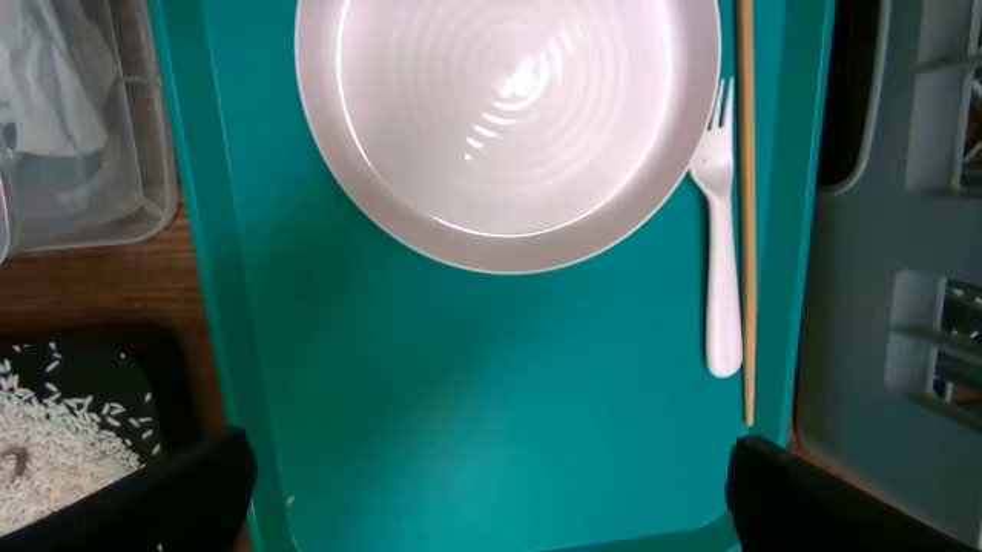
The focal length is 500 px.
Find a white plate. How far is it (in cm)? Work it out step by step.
Position in the image: (510, 112)
Endpoints: (315, 136), (700, 136)
Size in the image = 700 - 315 = 385 px
True size: about 17.6 cm
Distance from the camera = focal length * true size / size in the image = 500 * 17.6 / 385 = 22.9 cm
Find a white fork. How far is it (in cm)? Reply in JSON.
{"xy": [711, 166], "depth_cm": 25.1}
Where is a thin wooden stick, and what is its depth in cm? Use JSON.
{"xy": [748, 158], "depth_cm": 25.5}
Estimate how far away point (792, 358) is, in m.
0.277
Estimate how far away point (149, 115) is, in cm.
21.7
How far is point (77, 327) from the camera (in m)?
0.241
